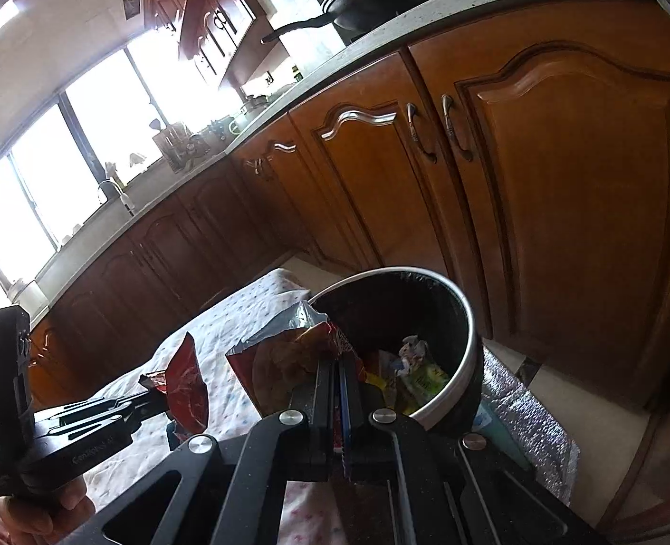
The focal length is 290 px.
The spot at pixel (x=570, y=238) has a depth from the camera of 0.331 m.
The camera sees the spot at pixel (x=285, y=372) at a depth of 0.120 m.
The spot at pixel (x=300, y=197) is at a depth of 1.059 m.
